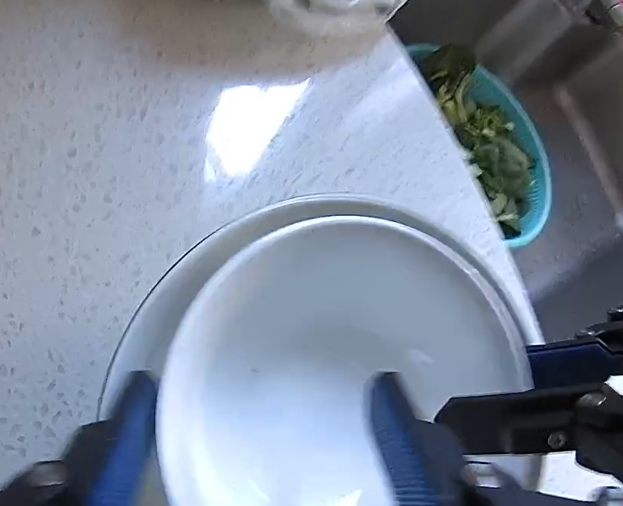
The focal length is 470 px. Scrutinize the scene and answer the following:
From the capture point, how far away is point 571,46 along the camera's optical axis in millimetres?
573

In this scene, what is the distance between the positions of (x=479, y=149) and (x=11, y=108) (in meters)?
0.44

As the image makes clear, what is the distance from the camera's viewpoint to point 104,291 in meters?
0.15

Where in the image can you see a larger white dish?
(201,248)

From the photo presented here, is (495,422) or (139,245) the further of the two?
(139,245)

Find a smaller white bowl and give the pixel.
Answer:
(301,355)

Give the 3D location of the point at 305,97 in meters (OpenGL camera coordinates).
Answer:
(-0.002, 0.075, -0.220)

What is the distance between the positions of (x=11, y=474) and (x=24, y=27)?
18.4 cm

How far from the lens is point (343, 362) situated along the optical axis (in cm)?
14.8

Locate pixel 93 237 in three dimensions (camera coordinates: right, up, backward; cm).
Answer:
(-7.7, 0.6, -15.6)

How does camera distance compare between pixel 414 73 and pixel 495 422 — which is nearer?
pixel 495 422

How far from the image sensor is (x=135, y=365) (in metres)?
0.11

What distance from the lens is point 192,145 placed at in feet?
0.61

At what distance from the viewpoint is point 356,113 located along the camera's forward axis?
0.761 feet

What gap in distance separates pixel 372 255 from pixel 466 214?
0.410ft

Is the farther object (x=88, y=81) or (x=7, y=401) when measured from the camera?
(x=88, y=81)

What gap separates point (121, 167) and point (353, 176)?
104 mm

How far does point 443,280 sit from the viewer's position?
0.488 ft

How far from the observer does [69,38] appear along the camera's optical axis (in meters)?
0.17
